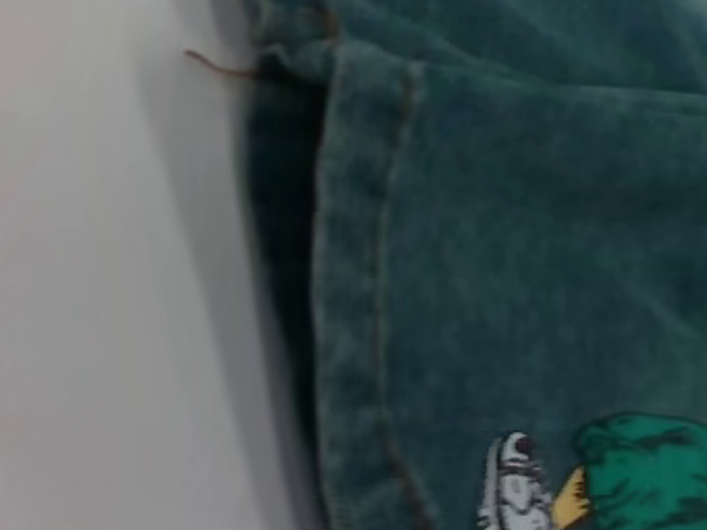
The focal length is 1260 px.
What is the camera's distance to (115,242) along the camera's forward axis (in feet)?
0.663

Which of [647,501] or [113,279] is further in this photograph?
[647,501]

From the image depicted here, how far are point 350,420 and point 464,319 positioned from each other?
0.035m

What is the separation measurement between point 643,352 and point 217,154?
9.8 cm

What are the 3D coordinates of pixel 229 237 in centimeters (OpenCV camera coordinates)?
(-2.1, -0.5, 21.6)

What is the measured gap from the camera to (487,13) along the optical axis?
0.278 m

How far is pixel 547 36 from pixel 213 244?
0.114 m

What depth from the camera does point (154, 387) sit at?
0.641 feet

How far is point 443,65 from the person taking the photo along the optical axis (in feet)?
0.784

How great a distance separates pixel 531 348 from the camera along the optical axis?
0.779ft

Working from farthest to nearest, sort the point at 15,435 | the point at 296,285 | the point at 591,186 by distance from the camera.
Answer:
the point at 591,186 > the point at 296,285 > the point at 15,435

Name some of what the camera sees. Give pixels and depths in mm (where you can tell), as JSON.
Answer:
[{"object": "leg hems", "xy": [348, 269], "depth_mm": 215}, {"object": "loose thread", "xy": [223, 63]}]

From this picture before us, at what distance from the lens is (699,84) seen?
32.7 centimetres

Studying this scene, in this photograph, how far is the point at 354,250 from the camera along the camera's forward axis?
0.217 metres

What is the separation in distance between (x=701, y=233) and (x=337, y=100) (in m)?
0.102

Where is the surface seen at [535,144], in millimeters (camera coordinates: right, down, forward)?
(36, -24, 251)

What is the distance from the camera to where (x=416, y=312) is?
0.222 meters

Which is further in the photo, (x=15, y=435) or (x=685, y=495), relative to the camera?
(x=685, y=495)
